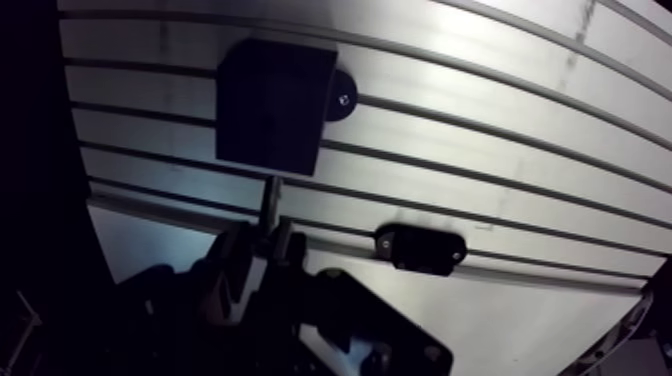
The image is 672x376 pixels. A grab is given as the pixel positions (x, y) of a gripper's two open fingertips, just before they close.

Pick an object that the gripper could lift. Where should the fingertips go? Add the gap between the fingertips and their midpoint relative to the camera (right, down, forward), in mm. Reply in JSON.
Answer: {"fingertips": [[384, 254], [458, 265]], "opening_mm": 86, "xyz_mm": [97, 67, 401]}

